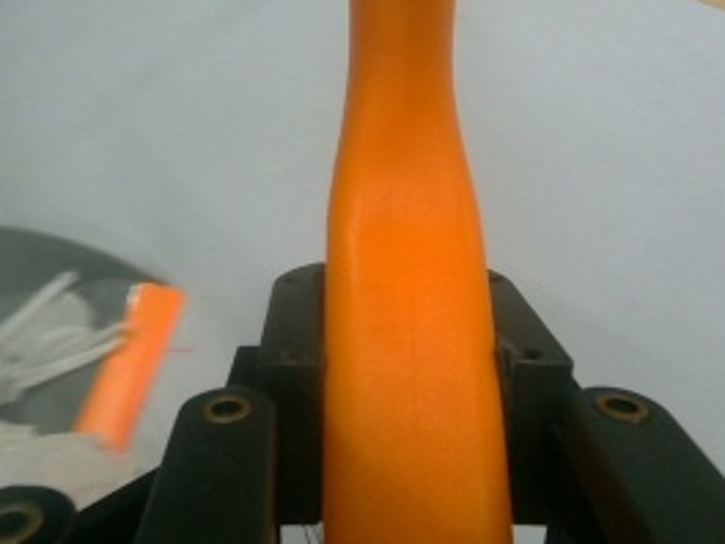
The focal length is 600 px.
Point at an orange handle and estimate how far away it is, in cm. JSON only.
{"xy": [418, 542], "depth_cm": 6.8}
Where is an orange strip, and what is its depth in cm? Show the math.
Location: (111, 413)
Edges: (101, 435), (167, 286)
Size in the image = sqrt((167 - 101)**2 + (435 - 286)**2) = 163 px
Real size ~ 5.8 cm
Depth = focal length * real size / size in the image = 600 * 5.8 / 163 = 21.3 cm
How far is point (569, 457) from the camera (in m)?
0.070
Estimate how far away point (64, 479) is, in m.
0.196
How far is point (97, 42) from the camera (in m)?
0.323
